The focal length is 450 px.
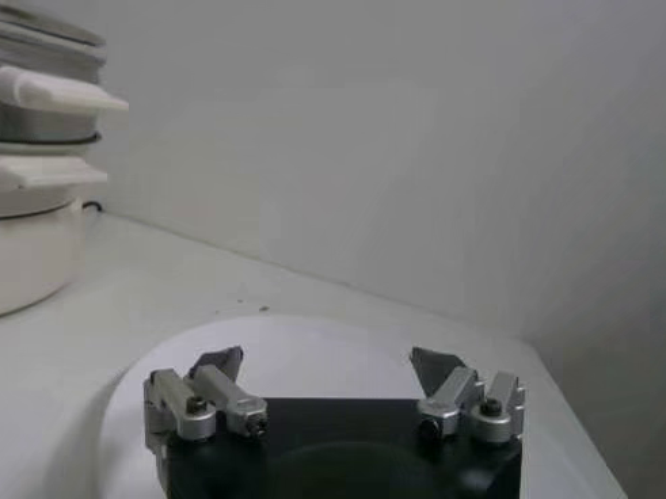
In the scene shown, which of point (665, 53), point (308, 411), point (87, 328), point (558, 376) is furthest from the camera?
point (558, 376)

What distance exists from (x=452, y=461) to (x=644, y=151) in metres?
0.546

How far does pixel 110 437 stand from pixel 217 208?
440 mm

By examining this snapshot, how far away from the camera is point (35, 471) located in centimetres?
23.5

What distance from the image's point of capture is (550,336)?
613 mm

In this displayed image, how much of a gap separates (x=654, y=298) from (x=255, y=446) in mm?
613

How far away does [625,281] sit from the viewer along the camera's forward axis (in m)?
0.578

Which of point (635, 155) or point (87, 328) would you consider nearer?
point (87, 328)

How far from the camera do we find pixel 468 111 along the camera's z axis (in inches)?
21.96

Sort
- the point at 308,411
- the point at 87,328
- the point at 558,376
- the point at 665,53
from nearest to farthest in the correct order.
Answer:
the point at 308,411 < the point at 87,328 < the point at 665,53 < the point at 558,376

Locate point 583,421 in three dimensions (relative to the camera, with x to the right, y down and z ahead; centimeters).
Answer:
(35.0, 24.0, 63.8)

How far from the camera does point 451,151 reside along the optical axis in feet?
1.879

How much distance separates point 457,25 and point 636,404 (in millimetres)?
550

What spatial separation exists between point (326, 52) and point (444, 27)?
146 millimetres

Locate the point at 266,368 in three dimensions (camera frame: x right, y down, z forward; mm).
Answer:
(-58, 102, 378)

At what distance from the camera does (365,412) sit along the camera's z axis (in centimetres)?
16.2

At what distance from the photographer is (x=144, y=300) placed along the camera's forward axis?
1.471 ft

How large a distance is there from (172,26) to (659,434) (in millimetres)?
868

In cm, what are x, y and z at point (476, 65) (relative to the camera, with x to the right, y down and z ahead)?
(17.2, -22.1, 54.3)

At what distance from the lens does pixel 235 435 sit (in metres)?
0.144

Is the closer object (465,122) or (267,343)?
(267,343)

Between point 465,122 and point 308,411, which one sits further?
point 465,122

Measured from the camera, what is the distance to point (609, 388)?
24.34 inches
